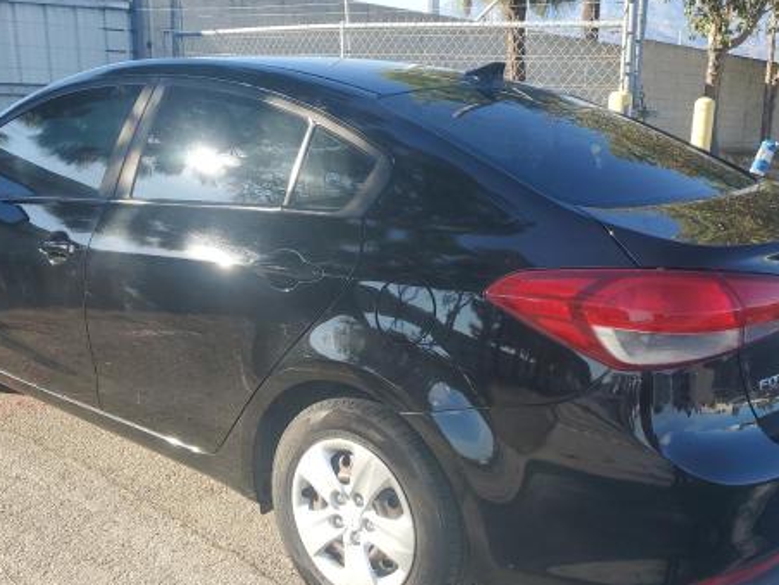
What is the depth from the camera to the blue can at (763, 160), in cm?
544.9
